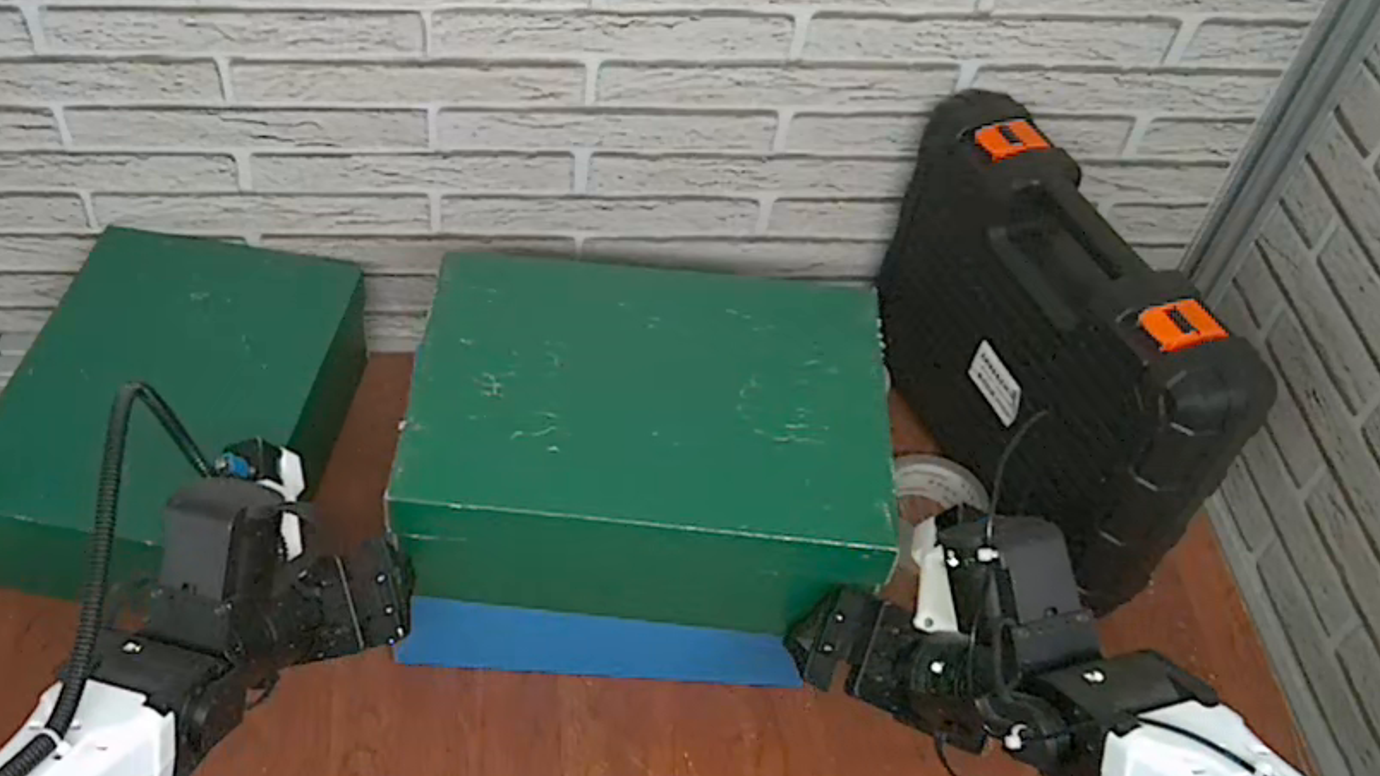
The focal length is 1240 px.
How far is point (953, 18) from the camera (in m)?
1.01
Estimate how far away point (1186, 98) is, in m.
1.07
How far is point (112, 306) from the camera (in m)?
1.11
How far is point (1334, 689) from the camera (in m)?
1.02
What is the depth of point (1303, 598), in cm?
105.2
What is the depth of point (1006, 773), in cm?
95.5
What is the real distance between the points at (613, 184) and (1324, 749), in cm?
76.3
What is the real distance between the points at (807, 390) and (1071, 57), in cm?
41.2
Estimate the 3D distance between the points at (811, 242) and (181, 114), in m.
0.59
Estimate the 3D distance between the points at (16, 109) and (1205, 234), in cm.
107.8
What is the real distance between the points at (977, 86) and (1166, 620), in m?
0.48
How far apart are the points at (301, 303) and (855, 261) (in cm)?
53.9
